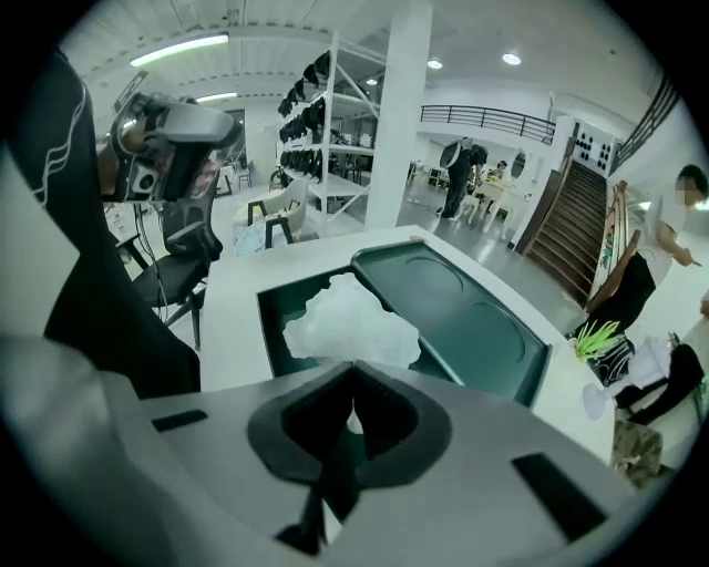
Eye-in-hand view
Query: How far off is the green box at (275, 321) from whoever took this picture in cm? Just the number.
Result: 20.6
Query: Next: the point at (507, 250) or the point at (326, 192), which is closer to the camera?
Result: point at (326, 192)
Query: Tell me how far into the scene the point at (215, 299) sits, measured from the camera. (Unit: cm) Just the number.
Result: 23.0
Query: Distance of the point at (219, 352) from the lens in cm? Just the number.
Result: 17.0
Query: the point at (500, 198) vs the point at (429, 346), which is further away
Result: point at (500, 198)
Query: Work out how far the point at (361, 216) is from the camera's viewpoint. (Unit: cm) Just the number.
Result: 213.8
